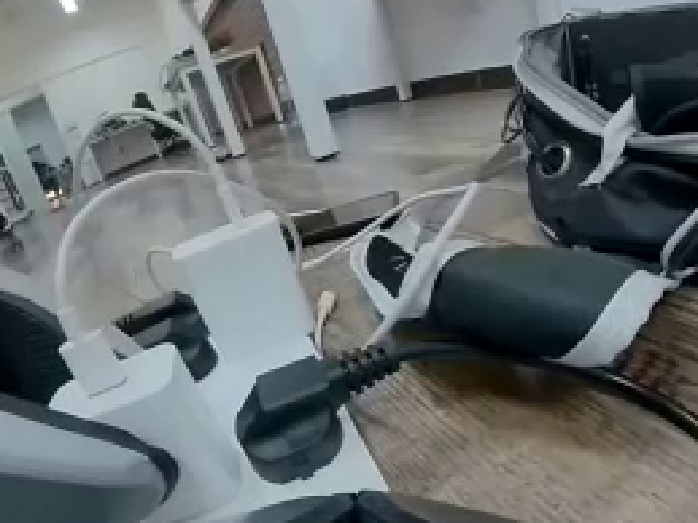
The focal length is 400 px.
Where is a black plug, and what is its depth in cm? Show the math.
Position in the image: (287, 427)
Opposite edges: (260, 472), (337, 355)
Size in the image = sqrt((337 - 260)^2 + (472 - 355)^2) = 140 px
Actual size ≈ 4.7 cm
Distance = focal length * actual size / size in the image = 400 * 4.7 / 140 = 13.4 cm
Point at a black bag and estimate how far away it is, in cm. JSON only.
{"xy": [664, 155], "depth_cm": 17.7}
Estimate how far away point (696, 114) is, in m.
0.174
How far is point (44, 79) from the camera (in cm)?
449.4
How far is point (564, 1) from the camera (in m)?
1.090
